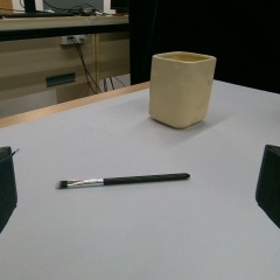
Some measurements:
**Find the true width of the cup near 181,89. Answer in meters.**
About 0.098m

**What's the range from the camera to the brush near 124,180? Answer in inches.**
About 11.5in

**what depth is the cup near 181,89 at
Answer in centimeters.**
About 37.9cm

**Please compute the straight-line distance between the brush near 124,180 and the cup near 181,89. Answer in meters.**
About 0.176m

